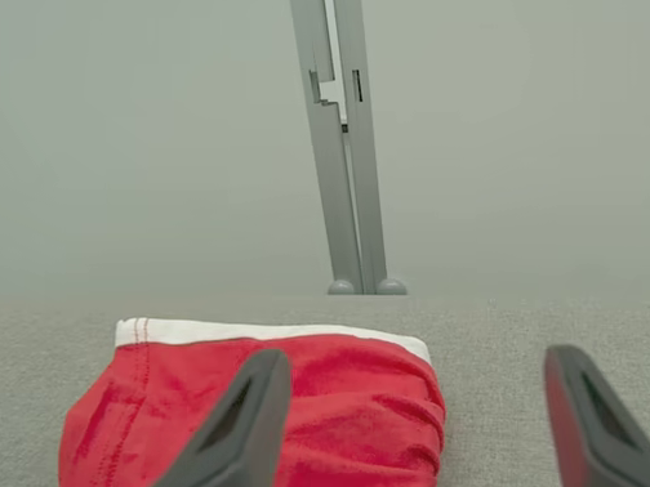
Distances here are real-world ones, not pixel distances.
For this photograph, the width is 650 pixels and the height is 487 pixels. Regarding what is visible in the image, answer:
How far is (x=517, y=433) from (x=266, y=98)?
0.59 meters

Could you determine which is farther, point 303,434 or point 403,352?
point 403,352

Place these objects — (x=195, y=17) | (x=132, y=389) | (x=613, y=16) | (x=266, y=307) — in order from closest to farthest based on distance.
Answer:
(x=132, y=389), (x=266, y=307), (x=613, y=16), (x=195, y=17)

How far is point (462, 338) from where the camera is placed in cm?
41.2

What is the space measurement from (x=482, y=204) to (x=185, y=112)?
15.35 inches

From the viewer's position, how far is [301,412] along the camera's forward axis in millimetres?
272

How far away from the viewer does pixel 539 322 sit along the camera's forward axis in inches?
16.67

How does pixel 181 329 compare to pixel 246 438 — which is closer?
pixel 246 438

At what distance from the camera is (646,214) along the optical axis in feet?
2.38

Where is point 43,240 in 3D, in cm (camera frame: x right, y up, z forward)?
(-41.0, 0.2, 98.3)

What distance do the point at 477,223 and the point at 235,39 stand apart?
0.36 metres

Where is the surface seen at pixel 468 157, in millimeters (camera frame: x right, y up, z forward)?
(172, 101, 762)

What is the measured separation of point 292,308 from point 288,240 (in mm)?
382

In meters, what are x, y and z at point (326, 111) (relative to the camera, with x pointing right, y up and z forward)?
(0.004, 0.157, 0.793)

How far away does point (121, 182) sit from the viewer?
0.91 m

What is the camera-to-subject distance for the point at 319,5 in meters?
0.75

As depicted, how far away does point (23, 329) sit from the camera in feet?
1.75

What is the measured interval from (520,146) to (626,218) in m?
0.15

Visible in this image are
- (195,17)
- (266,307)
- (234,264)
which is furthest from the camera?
(234,264)

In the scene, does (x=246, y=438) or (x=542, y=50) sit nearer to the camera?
(x=246, y=438)

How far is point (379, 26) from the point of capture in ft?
2.43

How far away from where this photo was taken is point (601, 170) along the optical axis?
72.3cm

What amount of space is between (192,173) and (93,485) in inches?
25.58
